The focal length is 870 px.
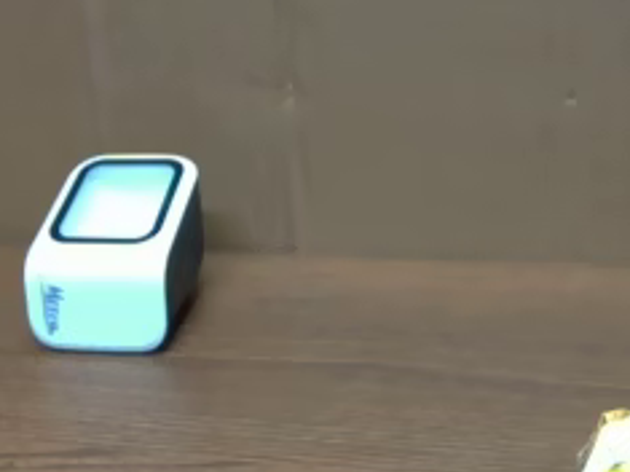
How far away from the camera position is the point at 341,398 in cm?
46.8

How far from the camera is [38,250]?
1.728ft

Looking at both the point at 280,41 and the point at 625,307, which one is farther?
the point at 280,41

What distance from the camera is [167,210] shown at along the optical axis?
21.33 inches

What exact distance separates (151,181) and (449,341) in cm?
21.6

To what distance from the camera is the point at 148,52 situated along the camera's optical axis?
0.63 m

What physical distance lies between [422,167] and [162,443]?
0.28 metres

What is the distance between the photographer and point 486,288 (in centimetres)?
58.2

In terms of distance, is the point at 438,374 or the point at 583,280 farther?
the point at 583,280

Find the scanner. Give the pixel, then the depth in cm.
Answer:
[116,250], 51.7 cm

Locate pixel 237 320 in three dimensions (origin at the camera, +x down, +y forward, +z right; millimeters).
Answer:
(55, 561, -50)

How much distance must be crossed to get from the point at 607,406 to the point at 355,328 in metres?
0.16

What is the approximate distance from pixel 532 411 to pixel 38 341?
30.5 cm

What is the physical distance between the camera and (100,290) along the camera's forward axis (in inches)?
20.27

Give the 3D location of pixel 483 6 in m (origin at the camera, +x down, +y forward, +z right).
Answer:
(-0.146, 0.566, 0.109)

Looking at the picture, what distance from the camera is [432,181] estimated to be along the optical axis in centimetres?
61.8

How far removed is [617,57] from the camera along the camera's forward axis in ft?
1.83

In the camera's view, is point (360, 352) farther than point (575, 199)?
No
